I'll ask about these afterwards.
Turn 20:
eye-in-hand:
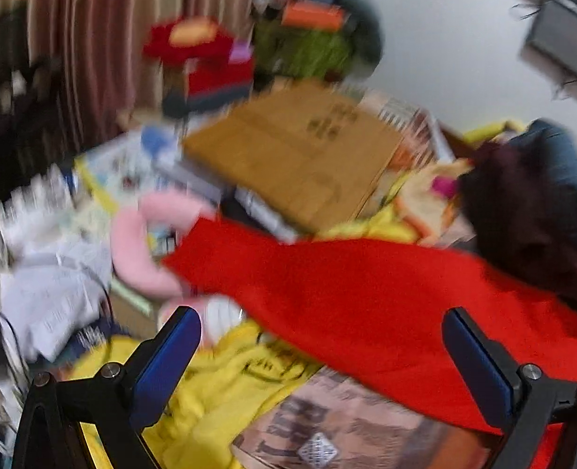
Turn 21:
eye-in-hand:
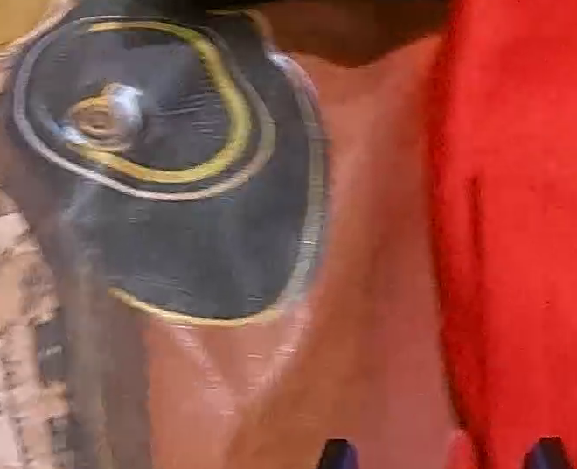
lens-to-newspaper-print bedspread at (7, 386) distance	14.7 cm
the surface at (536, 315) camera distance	11.6 cm
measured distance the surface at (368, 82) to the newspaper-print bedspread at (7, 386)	15.1 cm
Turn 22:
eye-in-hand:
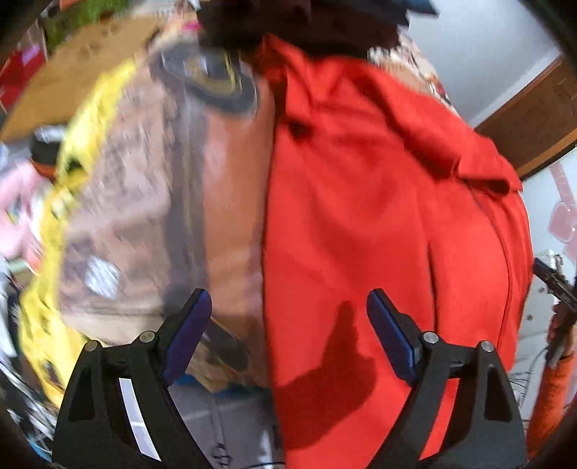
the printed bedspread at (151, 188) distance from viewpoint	15.1 cm
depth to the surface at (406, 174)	18.1 cm
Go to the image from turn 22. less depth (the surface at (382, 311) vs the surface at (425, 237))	The surface at (382, 311)
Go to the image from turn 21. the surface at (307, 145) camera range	16.3 cm
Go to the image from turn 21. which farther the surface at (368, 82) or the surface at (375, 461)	The surface at (368, 82)
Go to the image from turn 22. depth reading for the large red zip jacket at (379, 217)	16.3 cm
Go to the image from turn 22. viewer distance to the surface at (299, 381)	12.3 cm
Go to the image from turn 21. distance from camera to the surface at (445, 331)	13.7 cm
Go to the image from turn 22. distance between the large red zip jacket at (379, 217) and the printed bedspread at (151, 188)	18.2 cm
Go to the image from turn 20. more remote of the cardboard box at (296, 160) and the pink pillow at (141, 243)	The cardboard box
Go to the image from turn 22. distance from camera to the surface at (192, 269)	15.1 cm
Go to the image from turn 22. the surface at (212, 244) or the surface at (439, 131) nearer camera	The surface at (212, 244)
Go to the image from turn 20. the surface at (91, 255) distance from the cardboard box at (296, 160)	39.3 cm
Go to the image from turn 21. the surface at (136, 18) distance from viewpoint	18.2 cm
